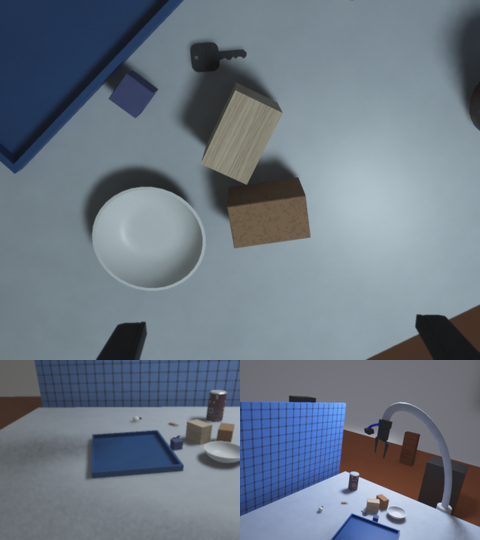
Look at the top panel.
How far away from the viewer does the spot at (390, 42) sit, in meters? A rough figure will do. 0.45
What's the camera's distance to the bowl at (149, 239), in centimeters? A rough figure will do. 50
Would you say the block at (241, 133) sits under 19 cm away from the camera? no
